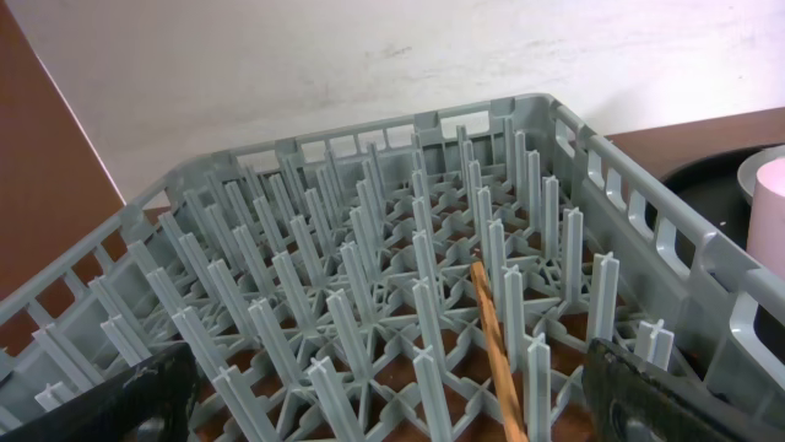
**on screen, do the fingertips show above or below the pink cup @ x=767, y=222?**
In the shot, the fingertips are below the pink cup @ x=767, y=222.

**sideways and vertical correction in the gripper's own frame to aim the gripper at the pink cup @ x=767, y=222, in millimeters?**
Go 246 mm to the right and 43 mm down.

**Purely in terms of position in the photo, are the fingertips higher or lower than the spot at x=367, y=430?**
In the photo, the fingertips appear higher than the spot at x=367, y=430.

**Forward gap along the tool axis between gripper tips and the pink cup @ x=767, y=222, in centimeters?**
Approx. 16.3 cm.

